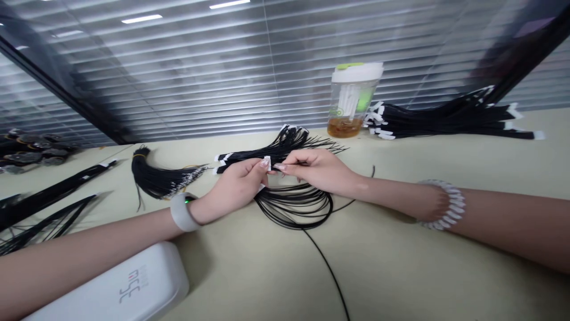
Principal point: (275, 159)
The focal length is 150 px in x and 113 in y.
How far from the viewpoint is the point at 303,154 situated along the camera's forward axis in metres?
0.20

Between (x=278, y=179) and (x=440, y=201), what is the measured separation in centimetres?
18.8

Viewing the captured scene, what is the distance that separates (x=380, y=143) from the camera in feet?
1.03

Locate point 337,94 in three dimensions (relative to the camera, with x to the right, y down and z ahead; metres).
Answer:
(0.129, -0.180, 0.303)

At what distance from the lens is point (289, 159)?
0.678ft

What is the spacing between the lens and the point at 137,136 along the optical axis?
0.52 meters

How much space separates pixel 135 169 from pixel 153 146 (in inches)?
6.57

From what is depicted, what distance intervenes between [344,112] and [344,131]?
6.6 centimetres

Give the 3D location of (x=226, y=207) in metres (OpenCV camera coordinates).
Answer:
(-0.057, 0.076, 0.172)

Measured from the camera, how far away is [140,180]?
29.8cm

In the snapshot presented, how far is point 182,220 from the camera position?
160mm

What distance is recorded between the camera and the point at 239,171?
18.8 cm

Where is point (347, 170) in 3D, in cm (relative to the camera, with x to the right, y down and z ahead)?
(8.9, 1.8, 18.0)

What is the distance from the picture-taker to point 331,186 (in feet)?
0.57

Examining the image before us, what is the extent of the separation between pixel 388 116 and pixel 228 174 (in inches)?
14.44

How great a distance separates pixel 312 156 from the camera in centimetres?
19.2
